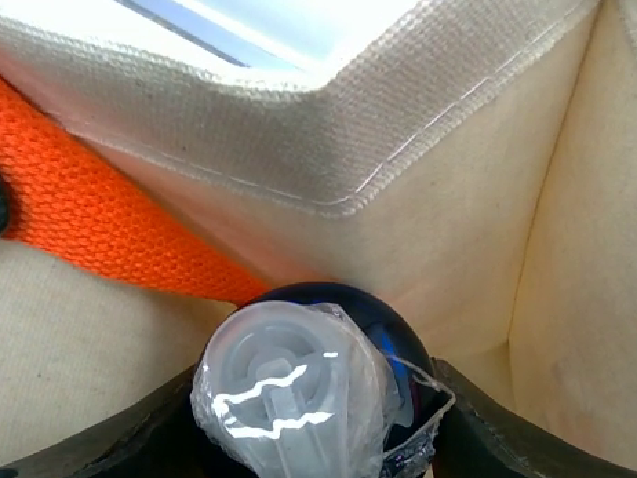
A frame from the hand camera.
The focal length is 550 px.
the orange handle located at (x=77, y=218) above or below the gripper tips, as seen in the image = above
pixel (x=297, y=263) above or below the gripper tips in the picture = above
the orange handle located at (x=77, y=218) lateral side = left
